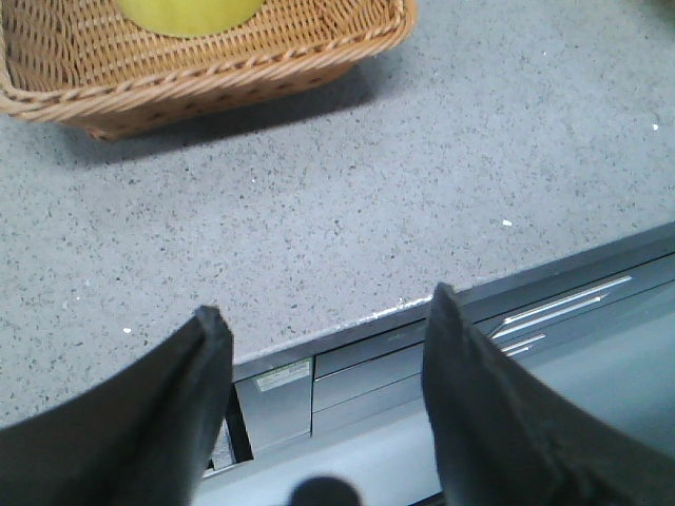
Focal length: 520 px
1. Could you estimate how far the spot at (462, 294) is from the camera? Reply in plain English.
299 mm.
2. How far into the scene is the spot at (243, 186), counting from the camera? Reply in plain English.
Somewhere near 320 mm.
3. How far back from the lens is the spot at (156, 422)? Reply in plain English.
Approximately 77 mm.
